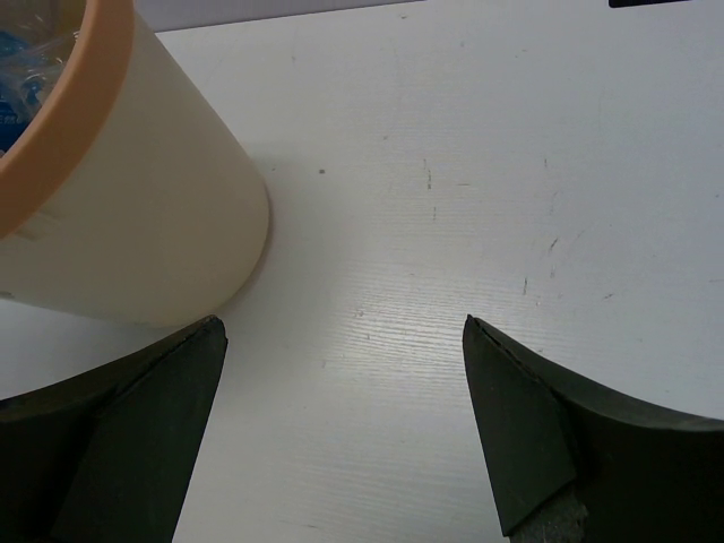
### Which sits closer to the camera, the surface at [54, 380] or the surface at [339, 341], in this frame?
The surface at [339, 341]

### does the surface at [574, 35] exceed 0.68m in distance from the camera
No

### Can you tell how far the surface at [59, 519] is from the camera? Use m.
~0.071m

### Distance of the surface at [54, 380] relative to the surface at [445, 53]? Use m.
~0.536m

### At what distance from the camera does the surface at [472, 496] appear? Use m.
~0.334m

